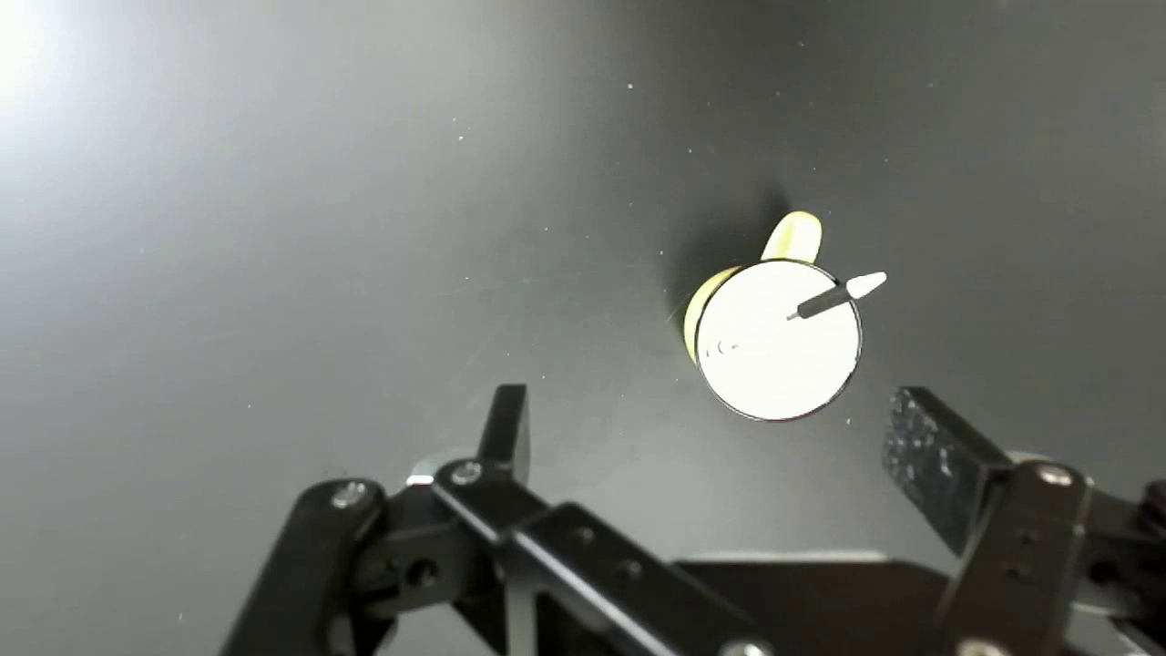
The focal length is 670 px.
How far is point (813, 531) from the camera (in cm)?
48.4
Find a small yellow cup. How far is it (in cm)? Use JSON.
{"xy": [795, 240], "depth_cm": 41.1}
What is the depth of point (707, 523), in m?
0.48
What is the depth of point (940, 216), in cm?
45.9
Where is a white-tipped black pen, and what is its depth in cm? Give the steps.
Location: (860, 285)
Edges: (789, 319), (886, 274)
Apparent span = √((886 − 789)² + (319 − 274)²) = 107 px
Real span ≈ 5.6 cm
Depth = focal length × real span / apparent span = 670 × 5.6 / 107 = 35.1 cm
